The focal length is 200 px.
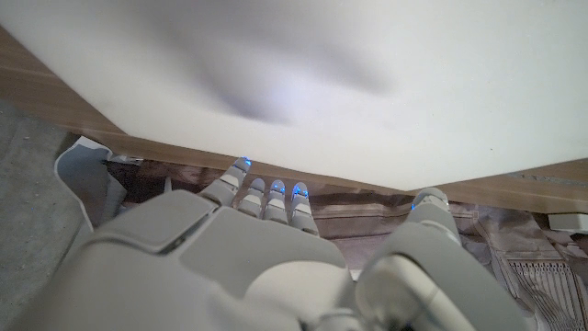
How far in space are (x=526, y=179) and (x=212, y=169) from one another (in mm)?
722

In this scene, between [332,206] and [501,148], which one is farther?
[332,206]

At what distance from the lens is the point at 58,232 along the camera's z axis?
0.42 metres

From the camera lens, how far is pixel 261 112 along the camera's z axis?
23.5cm

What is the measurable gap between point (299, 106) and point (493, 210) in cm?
81.2

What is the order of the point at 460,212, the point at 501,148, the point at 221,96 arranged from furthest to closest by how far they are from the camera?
the point at 460,212, the point at 501,148, the point at 221,96

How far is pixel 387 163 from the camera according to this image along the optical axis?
0.34 meters

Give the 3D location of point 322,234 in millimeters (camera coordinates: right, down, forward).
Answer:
(63, 149, 529)

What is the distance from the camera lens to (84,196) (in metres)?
0.46

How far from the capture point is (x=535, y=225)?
0.65 metres

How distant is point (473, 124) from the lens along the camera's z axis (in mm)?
213

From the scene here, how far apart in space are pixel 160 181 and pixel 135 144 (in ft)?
0.40

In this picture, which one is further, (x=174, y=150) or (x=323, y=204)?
(x=323, y=204)

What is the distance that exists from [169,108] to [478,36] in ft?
0.98

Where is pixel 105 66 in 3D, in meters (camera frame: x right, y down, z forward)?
(-0.181, -0.092, 0.192)

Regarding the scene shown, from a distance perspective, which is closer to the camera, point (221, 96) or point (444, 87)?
point (444, 87)

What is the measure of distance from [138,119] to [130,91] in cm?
7.1

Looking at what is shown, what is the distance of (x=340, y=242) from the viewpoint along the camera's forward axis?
21.14 inches

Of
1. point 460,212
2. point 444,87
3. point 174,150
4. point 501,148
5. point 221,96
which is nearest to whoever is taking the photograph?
point 444,87

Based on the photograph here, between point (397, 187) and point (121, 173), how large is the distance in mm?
715

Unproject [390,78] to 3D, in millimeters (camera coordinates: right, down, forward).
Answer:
(76, -71, 167)

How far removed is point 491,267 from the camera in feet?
1.99

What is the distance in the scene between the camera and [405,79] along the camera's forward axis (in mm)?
166
